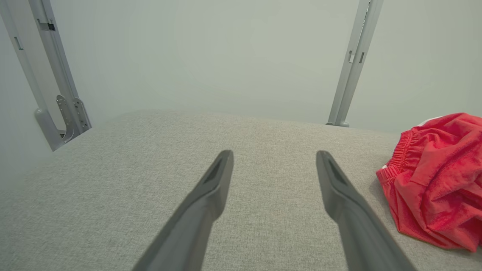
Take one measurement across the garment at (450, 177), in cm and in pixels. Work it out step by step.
Real span ≈ 16.8 cm
Edge pixels: (435, 118), (470, 250)
Apparent span = sqrt((470 - 435)^2 + (250 - 118)^2) = 137 px
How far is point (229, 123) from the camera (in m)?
0.42
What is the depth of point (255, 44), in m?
0.68
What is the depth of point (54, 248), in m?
0.18
